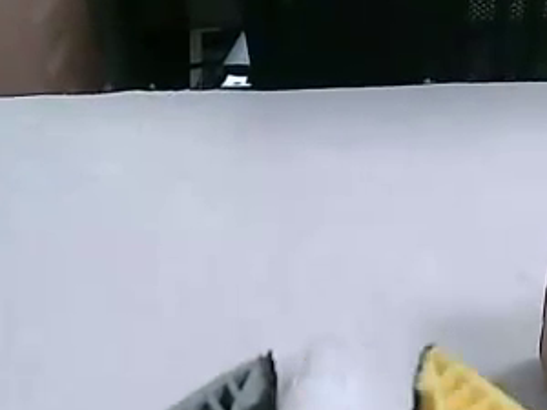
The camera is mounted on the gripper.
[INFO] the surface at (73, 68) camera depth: 1.5 m
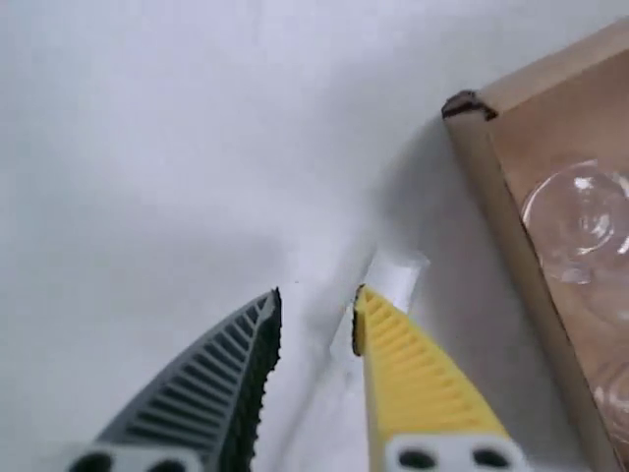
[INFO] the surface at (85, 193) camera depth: 0.2 m
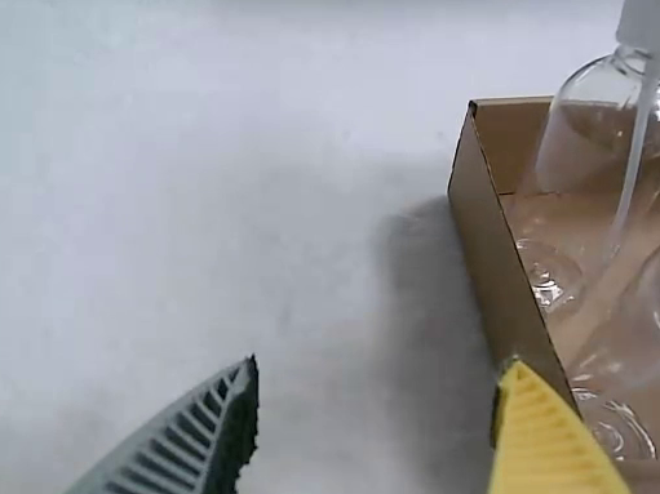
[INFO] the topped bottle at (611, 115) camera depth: 0.2 m
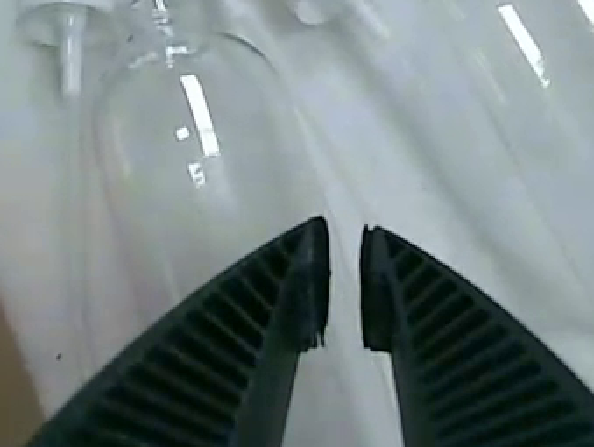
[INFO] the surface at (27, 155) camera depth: 0.2 m
